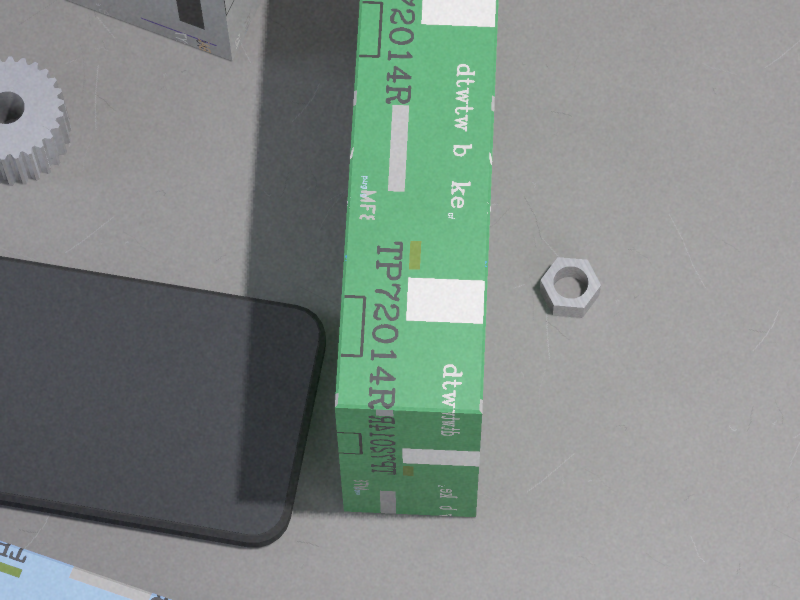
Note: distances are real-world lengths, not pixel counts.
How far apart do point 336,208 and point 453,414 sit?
0.140 m

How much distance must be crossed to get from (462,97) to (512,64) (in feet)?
0.361

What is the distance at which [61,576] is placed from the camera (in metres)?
0.758

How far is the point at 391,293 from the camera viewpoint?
2.406 feet

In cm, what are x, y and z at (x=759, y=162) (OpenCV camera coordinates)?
(11.3, -4.3, 84.9)

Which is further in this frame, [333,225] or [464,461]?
[333,225]

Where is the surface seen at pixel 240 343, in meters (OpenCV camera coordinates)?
(-0.048, 0.013, 0.818)

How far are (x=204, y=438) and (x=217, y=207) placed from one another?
0.080 metres

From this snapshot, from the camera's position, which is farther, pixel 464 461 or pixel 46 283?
pixel 46 283

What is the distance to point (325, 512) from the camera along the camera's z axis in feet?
2.644

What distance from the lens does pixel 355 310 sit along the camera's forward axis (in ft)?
2.400

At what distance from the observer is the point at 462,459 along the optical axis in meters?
0.756

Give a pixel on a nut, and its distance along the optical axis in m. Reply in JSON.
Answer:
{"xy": [574, 271], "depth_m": 0.830}

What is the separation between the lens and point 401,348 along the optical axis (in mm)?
727

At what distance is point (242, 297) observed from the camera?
825 millimetres

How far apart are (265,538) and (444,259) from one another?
113 mm

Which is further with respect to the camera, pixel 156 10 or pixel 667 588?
pixel 156 10

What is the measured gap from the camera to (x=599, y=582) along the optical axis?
2.615ft
